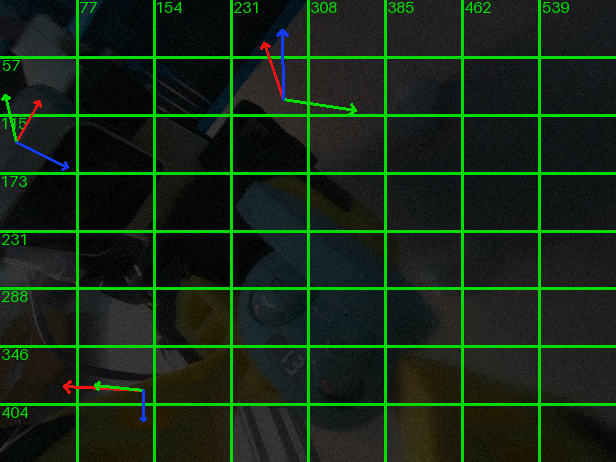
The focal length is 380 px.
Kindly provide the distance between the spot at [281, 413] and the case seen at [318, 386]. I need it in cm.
26.4 centimetres.
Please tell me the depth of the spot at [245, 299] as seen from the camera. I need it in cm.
12.3 centimetres.
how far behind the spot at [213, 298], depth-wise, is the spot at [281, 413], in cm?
20.3 centimetres.
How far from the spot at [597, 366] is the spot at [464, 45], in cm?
28.2 centimetres.
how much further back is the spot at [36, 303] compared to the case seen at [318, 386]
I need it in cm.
23.2 centimetres.
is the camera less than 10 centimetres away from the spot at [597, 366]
No.
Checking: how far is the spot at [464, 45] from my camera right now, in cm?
34.3 centimetres.
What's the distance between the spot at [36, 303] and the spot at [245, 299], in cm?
31.2 centimetres.
